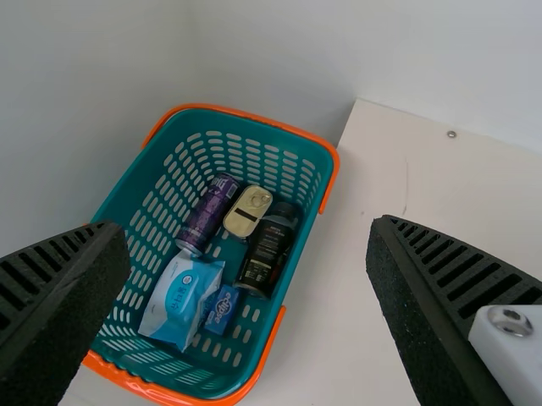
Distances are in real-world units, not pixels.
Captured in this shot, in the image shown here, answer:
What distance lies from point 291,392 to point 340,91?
18.88 inches

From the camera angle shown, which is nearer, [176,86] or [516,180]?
[516,180]

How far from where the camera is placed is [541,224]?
18.59 inches

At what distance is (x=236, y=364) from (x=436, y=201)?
1.291ft

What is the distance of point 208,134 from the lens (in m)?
0.562

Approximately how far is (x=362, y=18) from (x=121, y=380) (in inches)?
21.47

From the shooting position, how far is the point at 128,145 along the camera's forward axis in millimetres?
579

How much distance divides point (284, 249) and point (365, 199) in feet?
0.497

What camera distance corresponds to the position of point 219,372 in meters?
0.488

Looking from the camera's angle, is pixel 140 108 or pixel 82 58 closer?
pixel 82 58

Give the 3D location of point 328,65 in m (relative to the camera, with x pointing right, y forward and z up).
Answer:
(0.097, 0.560, 0.225)

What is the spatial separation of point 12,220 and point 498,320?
54.2 cm

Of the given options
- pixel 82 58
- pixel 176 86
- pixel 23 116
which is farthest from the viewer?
pixel 176 86

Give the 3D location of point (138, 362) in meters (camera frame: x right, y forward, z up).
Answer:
(-0.156, 0.384, -0.194)

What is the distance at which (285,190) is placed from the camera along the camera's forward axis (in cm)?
61.4

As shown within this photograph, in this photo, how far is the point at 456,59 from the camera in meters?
0.469

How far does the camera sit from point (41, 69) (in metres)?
0.392

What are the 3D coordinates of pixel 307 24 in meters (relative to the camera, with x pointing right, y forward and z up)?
(0.057, 0.513, 0.272)

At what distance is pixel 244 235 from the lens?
0.562m

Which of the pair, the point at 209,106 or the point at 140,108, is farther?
the point at 140,108

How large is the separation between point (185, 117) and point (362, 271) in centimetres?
34.7

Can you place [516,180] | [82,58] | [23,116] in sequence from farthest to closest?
[516,180] → [82,58] → [23,116]

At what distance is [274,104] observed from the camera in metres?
0.684
